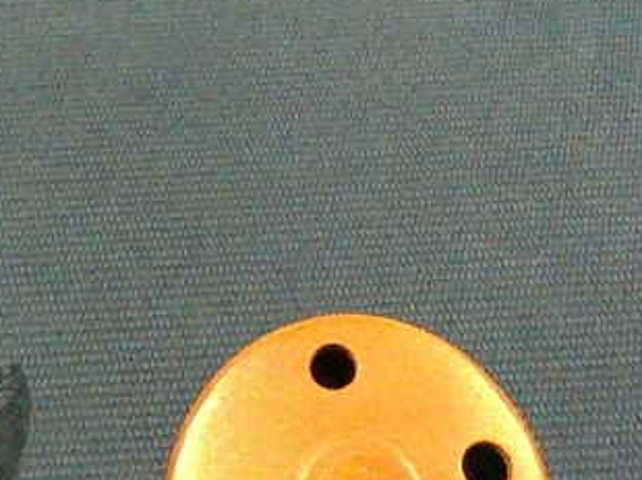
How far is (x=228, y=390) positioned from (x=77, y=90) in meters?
0.132

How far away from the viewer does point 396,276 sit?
18.5 centimetres

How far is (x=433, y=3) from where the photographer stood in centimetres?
22.3

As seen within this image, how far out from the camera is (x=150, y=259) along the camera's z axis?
0.184 metres

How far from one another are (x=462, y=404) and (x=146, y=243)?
10.7 centimetres

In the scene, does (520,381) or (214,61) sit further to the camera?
(214,61)

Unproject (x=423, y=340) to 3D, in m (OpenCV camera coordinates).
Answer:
(0.012, 0.012, 0.099)

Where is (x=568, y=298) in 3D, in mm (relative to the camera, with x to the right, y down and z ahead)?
(54, 13, 184)

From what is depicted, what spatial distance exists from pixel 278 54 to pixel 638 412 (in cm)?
11.9

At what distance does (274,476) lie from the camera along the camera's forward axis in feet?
0.299

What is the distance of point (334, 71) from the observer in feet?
0.689

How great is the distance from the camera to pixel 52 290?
7.06 inches

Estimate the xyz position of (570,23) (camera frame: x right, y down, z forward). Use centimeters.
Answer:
(6.6, -5.8, 22.1)

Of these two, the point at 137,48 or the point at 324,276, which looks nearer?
the point at 324,276

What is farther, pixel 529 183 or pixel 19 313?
pixel 529 183

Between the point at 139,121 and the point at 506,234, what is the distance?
0.092m

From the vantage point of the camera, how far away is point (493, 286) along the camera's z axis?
185 millimetres

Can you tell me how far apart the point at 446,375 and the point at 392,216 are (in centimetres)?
9.7

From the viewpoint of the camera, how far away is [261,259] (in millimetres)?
185

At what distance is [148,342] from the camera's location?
0.175 meters

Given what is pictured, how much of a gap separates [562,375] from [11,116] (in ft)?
0.468
